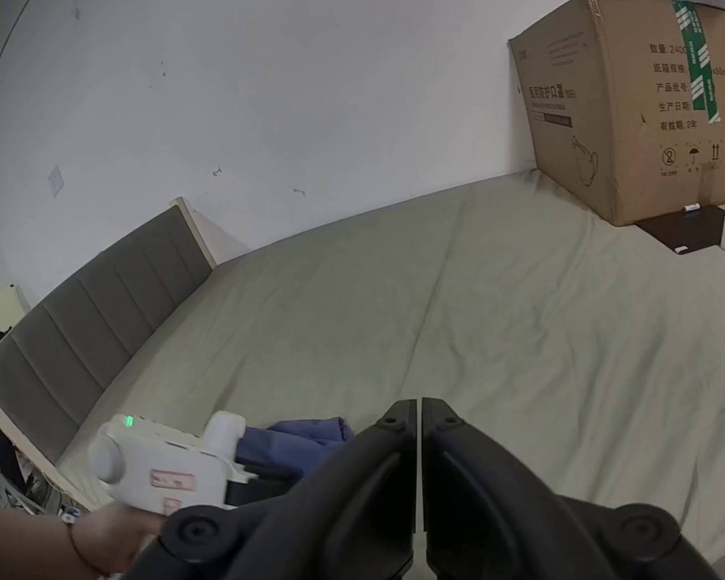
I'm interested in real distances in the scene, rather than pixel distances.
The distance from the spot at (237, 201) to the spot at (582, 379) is 137.6 cm.
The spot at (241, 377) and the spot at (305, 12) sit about 118.9 cm from each other.
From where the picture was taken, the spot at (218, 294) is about 105.3 cm away.
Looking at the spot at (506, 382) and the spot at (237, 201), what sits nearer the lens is the spot at (506, 382).
